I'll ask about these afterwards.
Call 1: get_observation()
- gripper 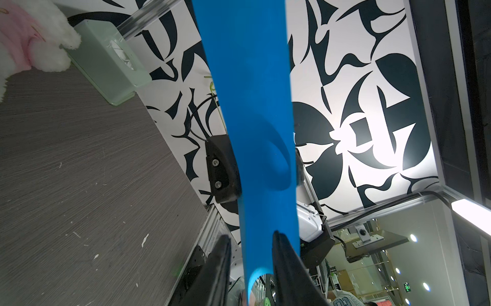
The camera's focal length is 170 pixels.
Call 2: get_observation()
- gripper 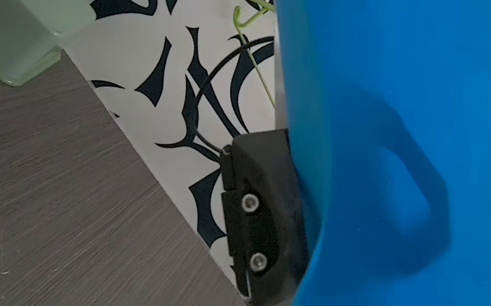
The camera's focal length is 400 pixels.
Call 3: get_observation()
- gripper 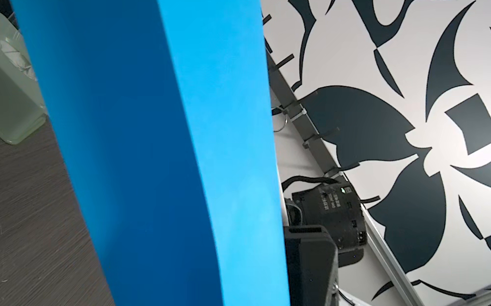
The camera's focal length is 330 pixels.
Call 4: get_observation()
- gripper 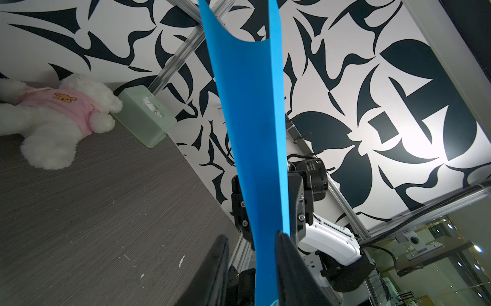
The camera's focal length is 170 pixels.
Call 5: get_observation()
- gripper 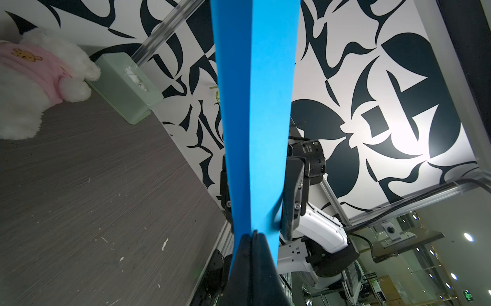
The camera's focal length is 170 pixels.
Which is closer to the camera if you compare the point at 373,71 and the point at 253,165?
point at 253,165
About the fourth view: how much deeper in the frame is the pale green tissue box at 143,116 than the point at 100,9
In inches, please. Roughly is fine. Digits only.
7
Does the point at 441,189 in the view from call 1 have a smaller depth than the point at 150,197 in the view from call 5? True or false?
false
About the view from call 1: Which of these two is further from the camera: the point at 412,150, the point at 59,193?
point at 412,150
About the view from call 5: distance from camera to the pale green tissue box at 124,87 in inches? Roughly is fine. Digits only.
21
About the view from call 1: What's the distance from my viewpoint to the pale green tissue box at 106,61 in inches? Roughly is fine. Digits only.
18
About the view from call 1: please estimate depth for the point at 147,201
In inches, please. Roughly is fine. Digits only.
20
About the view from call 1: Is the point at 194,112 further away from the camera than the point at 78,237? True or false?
true
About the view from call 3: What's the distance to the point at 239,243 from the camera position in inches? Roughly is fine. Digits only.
4
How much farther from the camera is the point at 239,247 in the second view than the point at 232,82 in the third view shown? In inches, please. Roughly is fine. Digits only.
3
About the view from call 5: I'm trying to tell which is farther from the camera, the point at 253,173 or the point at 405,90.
point at 405,90
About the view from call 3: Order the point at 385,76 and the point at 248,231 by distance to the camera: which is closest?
point at 248,231
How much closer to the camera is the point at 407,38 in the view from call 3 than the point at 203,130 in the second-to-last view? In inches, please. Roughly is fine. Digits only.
6
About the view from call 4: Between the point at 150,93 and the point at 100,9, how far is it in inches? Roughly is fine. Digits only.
11
